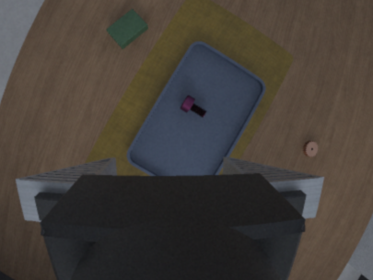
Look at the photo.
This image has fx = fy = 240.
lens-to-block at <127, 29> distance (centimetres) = 41.0
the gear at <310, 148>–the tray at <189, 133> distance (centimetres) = 26.5
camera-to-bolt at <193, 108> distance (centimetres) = 43.8
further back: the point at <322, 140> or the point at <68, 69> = point at <322, 140>
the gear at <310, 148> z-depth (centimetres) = 48.1
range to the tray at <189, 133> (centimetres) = 46.2
